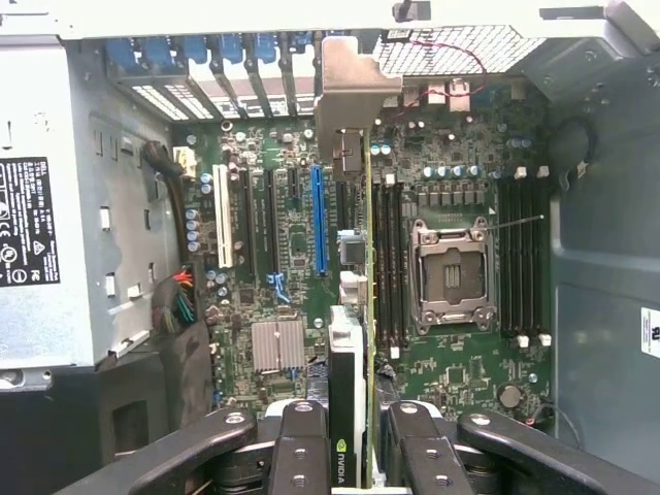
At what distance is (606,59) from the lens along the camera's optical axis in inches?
9.35

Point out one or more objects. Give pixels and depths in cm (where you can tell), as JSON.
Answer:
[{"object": "gpu", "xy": [355, 309]}, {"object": "CPU socket", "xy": [452, 273], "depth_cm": 36.1}]

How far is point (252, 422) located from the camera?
9.7 cm

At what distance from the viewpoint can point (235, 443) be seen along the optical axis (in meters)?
0.092

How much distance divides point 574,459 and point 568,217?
0.311 m

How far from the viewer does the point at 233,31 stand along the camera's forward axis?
0.200 meters

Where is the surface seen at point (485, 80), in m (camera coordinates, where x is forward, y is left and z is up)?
(0.331, -0.128, 0.141)

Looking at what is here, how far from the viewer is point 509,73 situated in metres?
0.320

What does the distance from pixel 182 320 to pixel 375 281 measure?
164mm

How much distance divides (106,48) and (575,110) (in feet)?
1.091

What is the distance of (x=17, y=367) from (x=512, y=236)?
0.367 metres

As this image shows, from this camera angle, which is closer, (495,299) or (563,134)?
(563,134)

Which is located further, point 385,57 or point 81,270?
point 385,57

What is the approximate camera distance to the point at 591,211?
0.314 m

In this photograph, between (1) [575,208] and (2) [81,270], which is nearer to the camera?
(2) [81,270]

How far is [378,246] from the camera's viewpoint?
0.356 metres

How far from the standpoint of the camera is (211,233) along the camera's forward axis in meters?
0.352

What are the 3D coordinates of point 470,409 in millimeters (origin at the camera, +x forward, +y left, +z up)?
(372, -131, -145)
